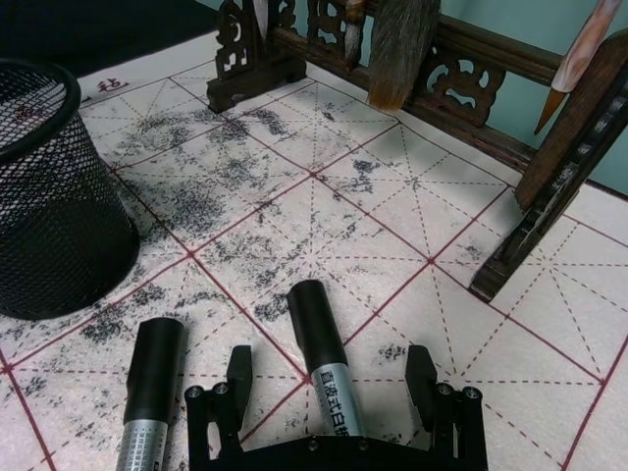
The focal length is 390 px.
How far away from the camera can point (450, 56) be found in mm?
205

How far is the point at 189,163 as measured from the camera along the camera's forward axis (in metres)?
0.281

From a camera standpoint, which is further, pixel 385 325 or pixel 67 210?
pixel 385 325

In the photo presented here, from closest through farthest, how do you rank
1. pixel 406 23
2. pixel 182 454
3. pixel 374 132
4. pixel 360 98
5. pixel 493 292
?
1. pixel 182 454
2. pixel 406 23
3. pixel 493 292
4. pixel 374 132
5. pixel 360 98

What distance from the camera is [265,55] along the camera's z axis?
323 millimetres

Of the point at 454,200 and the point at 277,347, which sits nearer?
the point at 277,347

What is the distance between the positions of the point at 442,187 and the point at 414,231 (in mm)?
48

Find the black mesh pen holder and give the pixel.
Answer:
(50,195)

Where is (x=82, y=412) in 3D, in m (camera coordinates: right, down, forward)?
(-0.103, 0.079, 0.170)

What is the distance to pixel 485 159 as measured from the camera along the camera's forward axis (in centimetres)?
29.0

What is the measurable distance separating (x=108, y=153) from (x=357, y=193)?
0.616 feet

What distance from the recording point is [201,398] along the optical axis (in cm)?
13.9

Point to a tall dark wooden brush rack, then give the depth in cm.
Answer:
[529,187], 20.2 cm

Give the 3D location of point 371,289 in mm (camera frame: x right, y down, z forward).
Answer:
(31, 30, 215)

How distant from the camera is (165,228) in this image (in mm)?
240

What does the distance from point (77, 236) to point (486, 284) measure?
8.17 inches

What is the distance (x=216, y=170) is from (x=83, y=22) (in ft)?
1.018

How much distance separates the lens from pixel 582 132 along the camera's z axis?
166 millimetres

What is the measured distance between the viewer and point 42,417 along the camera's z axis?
16.7 cm
